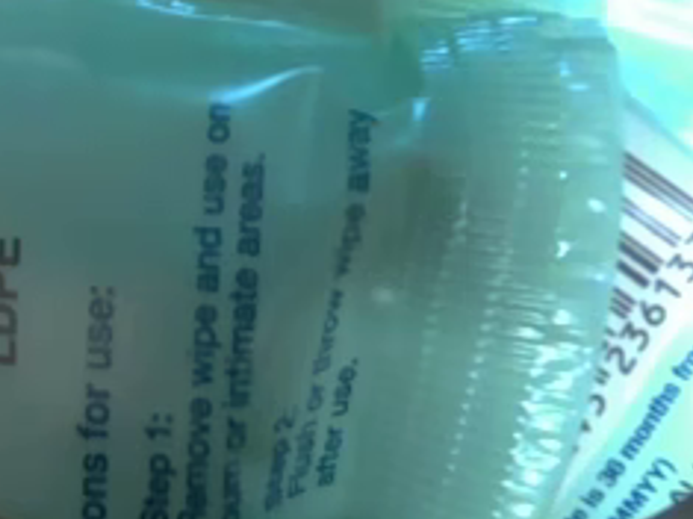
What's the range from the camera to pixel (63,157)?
~7.2 cm
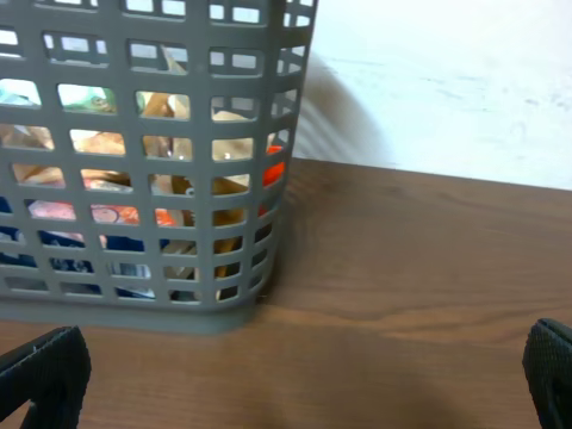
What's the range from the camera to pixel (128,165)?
~20.9 cm
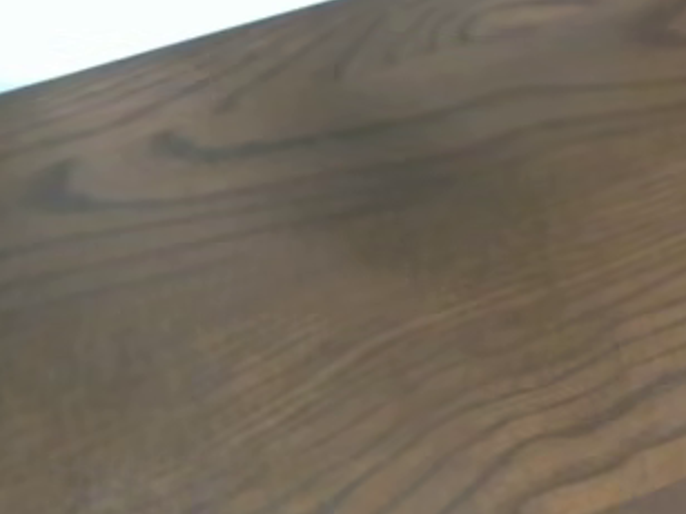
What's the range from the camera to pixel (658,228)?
~41.6 cm
